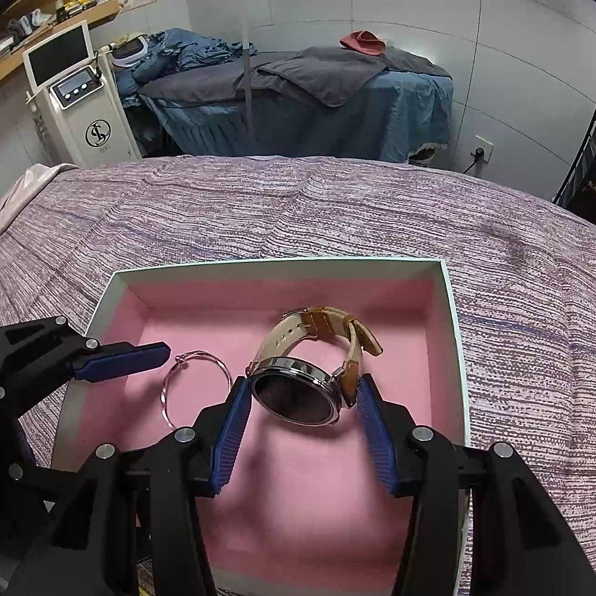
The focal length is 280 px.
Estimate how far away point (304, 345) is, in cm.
16.2
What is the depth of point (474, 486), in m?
0.059
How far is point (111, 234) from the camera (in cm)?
25.1
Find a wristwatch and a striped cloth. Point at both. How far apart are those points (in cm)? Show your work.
Wristwatch: pixel (291, 388), depth ~ 11.4 cm
Striped cloth: pixel (538, 369), depth ~ 12.4 cm
Difference in the image plane ~ 14.7 cm
Depth difference = 12.4 - 11.4 = 1.0 cm
Distance = sqrt(difference in the image plane**2 + depth difference**2) = sqrt(14.7**2 + 1.0**2) = 14.7 cm
